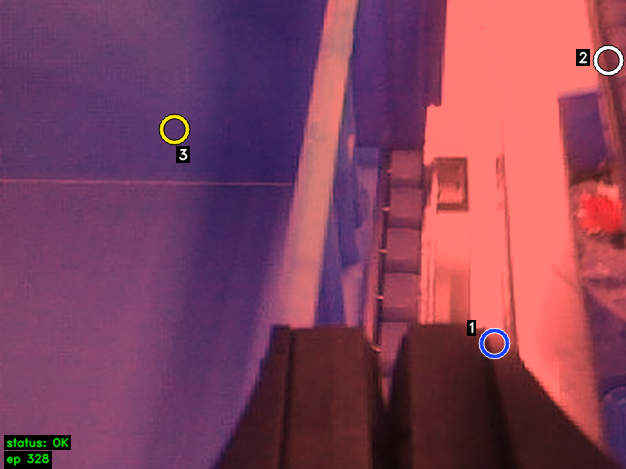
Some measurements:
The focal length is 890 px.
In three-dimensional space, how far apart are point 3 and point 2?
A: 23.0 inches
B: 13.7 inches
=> B
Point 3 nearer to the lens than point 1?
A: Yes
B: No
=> B
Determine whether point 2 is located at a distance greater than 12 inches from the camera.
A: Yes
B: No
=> A
